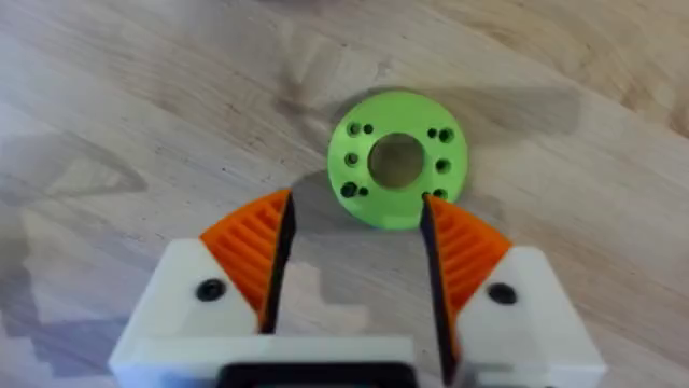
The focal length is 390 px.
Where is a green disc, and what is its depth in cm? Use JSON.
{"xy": [398, 160], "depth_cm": 26.8}
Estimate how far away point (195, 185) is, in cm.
28.0
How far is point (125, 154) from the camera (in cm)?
28.0
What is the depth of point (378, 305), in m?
0.284
